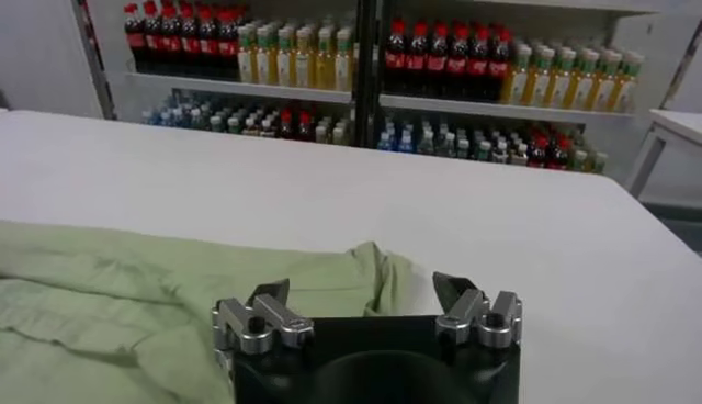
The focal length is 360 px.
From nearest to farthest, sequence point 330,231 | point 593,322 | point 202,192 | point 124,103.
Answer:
point 593,322
point 330,231
point 202,192
point 124,103

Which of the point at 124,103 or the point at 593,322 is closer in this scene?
the point at 593,322

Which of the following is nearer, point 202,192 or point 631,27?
point 202,192

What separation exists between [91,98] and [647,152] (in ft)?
8.972

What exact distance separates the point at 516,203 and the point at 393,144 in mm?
903

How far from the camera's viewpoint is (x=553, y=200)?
0.552 metres

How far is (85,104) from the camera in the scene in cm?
217.9

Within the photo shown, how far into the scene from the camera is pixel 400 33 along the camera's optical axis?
123.1 cm

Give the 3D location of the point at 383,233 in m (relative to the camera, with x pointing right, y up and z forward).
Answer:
(0.035, -0.034, 0.454)

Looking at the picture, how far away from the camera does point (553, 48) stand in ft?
4.107

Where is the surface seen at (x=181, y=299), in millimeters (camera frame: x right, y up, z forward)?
(-162, -86, 337)

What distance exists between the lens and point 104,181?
52.3cm

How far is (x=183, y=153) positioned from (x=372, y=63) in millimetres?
767

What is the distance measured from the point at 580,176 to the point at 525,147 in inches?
30.58

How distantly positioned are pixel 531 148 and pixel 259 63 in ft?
3.460

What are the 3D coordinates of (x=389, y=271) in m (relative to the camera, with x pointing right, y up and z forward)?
(0.035, -0.066, 0.366)

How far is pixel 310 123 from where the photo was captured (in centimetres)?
142.5

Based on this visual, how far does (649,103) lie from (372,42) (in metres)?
0.928

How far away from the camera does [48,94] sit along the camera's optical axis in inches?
85.44

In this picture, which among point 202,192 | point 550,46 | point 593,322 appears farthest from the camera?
point 550,46

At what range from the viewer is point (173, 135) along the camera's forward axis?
2.234 feet

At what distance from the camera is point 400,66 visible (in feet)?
4.186

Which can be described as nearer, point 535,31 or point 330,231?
point 330,231
